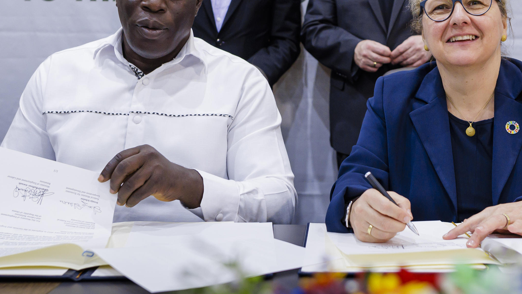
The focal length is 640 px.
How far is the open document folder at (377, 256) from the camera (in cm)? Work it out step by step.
Edges: (303, 261), (498, 261)
Real span ≈ 36.7 cm
Apparent span = 498 - 303 = 195 px
Distance = focal length · real span / apparent span = 640 · 36.7 / 195 = 120.5 cm
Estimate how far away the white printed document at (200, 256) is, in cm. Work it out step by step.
Edges: (95, 251), (304, 251)
Real span ≈ 39.7 cm
Apparent span = 304 - 95 = 209 px
Distance = focal length · real span / apparent span = 640 · 39.7 / 209 = 121.6 cm
